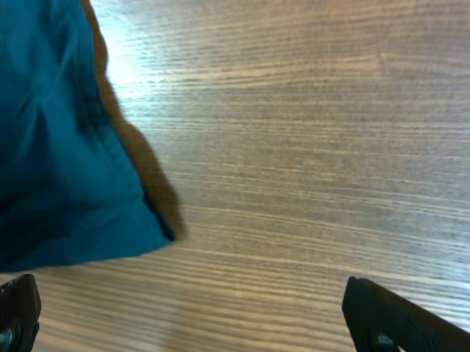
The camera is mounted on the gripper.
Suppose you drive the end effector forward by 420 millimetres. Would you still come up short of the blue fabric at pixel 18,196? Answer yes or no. no
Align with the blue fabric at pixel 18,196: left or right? Left, that's it.
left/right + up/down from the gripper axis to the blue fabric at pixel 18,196 Shift 161 millimetres left and 62 millimetres down.
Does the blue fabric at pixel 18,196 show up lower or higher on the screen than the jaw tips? The blue fabric at pixel 18,196 is higher in the picture.
